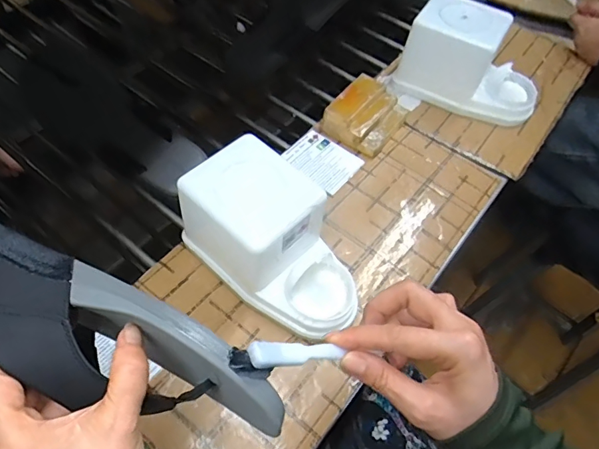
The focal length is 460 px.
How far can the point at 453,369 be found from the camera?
269mm

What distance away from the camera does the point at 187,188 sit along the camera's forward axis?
406mm

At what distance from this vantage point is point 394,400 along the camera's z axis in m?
0.275

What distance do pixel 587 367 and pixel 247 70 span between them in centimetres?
100.7

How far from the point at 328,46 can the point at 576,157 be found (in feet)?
1.531

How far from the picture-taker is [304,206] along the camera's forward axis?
41.2 centimetres

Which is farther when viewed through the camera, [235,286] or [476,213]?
[476,213]

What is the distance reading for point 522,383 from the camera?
1320mm

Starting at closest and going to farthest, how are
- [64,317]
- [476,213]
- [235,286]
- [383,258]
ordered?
[64,317] < [235,286] < [383,258] < [476,213]

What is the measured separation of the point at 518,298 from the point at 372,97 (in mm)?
1040

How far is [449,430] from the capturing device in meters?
0.265

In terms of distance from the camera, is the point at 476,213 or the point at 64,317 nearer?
the point at 64,317

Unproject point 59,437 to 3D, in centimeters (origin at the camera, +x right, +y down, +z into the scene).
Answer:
(-12.0, 10.7, 21.9)

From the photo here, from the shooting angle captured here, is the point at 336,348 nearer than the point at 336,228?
Yes

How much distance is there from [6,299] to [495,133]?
0.625 m

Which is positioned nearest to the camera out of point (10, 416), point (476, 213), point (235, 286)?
point (10, 416)

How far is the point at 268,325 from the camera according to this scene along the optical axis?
1.466 feet

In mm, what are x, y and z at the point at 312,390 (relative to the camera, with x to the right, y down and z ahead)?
(12, 154, 420)

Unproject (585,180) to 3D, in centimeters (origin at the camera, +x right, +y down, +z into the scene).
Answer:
(48.9, -7.4, 82.3)

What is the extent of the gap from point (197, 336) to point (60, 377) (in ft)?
0.250

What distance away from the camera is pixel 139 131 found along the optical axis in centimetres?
57.7

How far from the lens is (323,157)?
58.9cm

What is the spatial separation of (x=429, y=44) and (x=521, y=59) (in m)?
0.242
